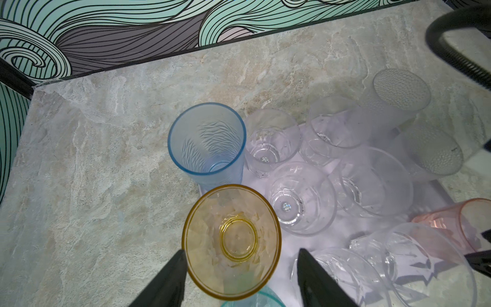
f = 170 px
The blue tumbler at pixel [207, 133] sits 17.0 centimetres from the gripper's fingertips.
